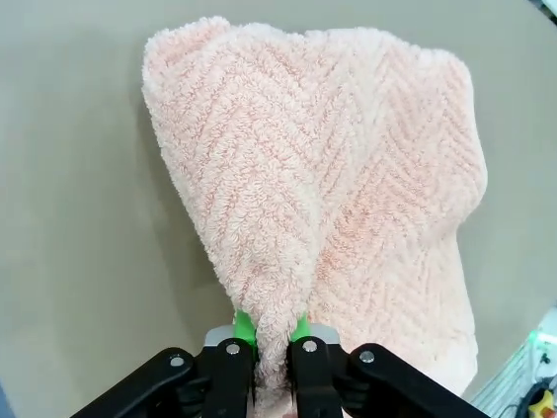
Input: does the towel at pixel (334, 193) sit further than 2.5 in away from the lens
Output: yep
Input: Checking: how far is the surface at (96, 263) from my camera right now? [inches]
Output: 6.4 in from the camera.
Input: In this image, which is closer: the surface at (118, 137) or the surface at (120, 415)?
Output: Pretty sure it's the surface at (120, 415).
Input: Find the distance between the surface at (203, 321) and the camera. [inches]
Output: Depth: 7.5 in.
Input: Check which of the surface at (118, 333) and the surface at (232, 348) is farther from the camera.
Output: That's the surface at (118, 333).
